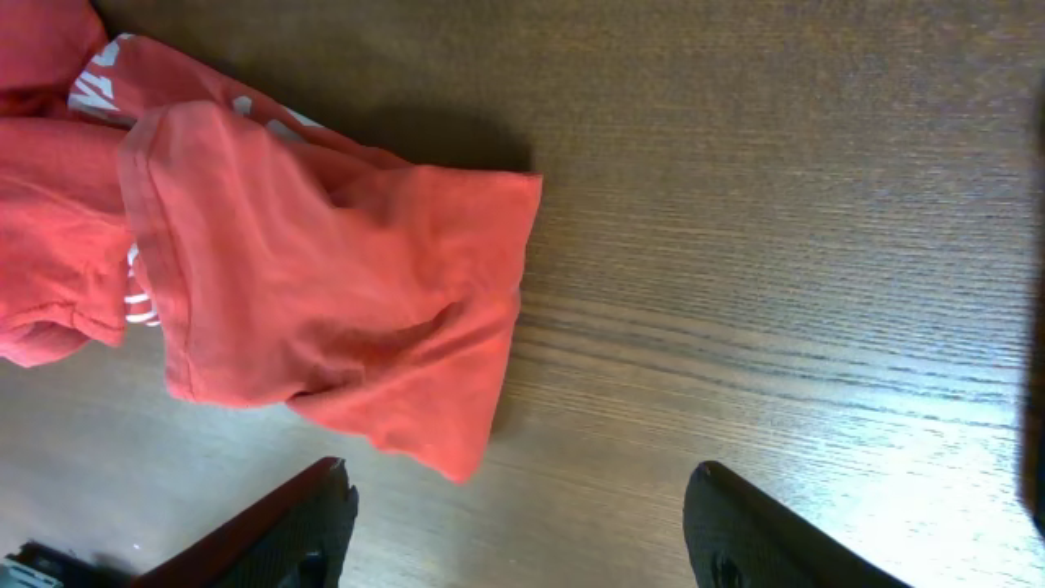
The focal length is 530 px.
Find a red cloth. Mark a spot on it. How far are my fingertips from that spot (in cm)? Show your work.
Where the fingertips would meet: pixel (516, 487), depth ~ 9.5 cm
Red cloth: pixel (329, 263), depth ~ 21.5 cm
Forward = object depth - fingertip depth = 21.5 - 9.5 = 12.0 cm
Right of the fingertips ~ -7.6 cm
Down from the fingertips ~ -4.7 cm
Total distance = sqrt(forward**2 + right**2 + down**2) = sqrt(12.0**2 + (-7.6)**2 + (-4.7)**2) = 15.0 cm
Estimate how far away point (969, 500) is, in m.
0.212
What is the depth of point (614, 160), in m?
0.216
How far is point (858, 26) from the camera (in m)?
0.174
